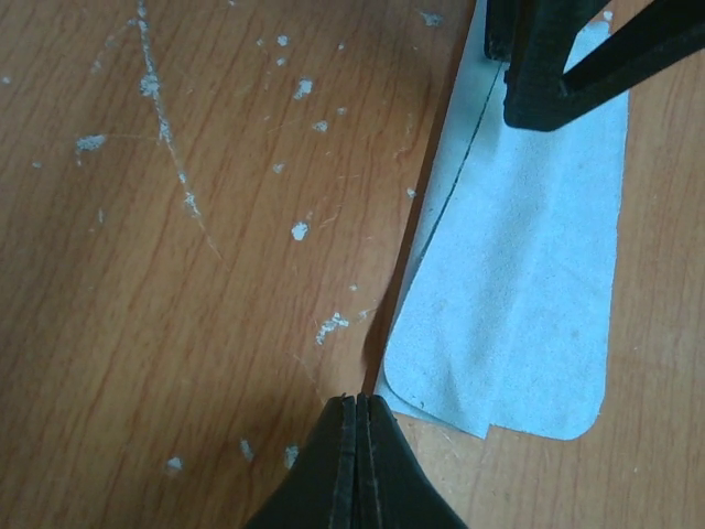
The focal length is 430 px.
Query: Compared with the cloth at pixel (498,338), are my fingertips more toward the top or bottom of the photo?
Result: The fingertips are nearer the bottom of the photo than the cloth at pixel (498,338).
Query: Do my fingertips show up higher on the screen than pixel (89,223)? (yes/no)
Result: No.
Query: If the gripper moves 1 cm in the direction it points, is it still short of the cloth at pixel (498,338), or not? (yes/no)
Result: yes
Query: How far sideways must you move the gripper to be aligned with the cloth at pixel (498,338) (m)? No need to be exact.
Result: From here, 0.04 m right.
